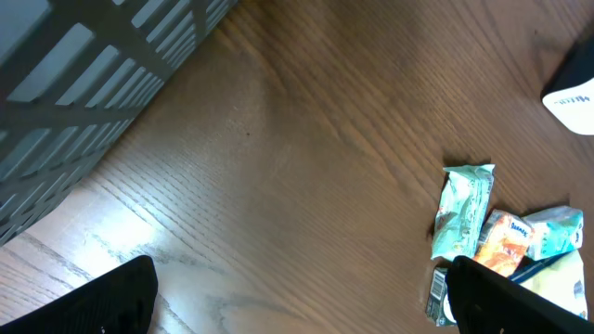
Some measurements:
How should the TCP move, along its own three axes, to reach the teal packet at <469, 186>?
right by 18.7cm, down by 9.1cm, forward by 21.7cm
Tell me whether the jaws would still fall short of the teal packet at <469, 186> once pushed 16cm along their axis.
yes
